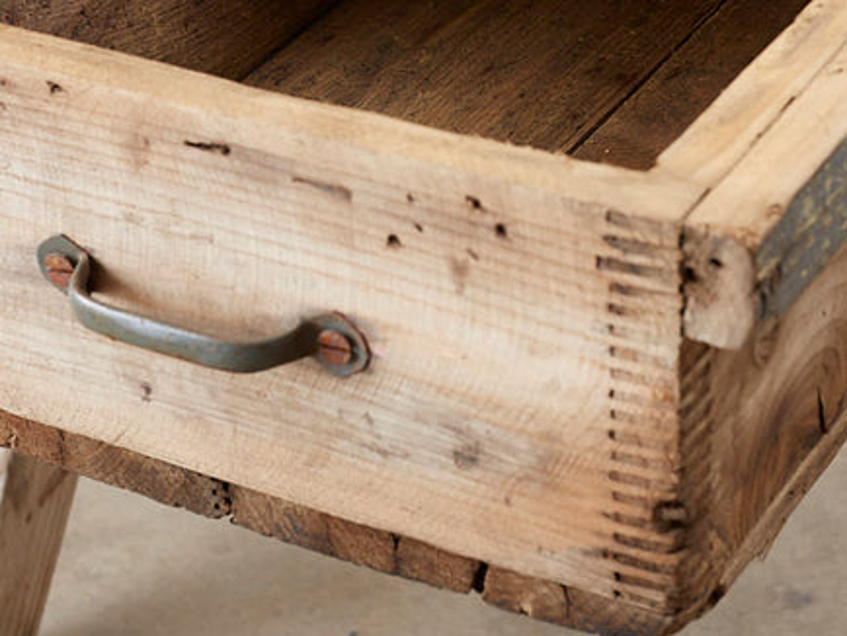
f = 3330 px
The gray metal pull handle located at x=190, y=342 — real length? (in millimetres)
121 millimeters
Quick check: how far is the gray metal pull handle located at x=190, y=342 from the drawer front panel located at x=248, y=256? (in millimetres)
37 millimeters
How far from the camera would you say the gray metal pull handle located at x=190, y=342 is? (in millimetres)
1165 millimeters
